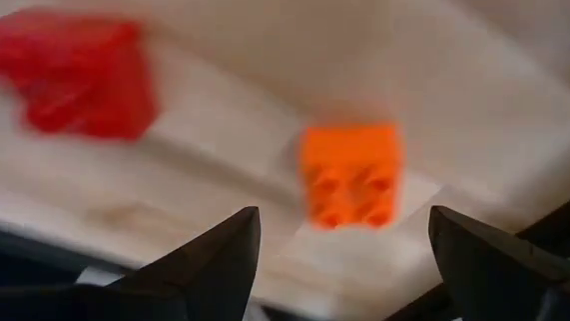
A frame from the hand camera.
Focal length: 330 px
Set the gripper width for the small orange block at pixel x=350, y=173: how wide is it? 3.4 cm.
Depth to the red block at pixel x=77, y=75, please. 8.8 cm.
